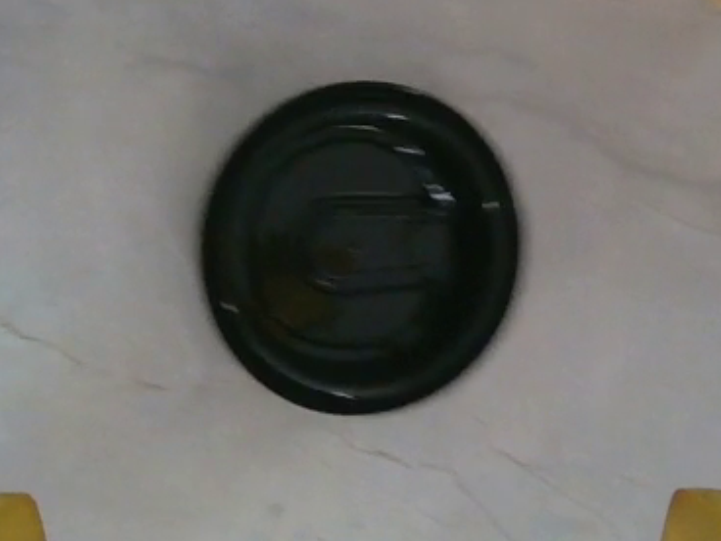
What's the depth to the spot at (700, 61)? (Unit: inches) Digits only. 10.7
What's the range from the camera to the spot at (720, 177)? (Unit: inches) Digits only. 10.8
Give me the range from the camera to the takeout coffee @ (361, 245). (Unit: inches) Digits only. 8.9
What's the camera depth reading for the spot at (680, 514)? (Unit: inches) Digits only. 3.6
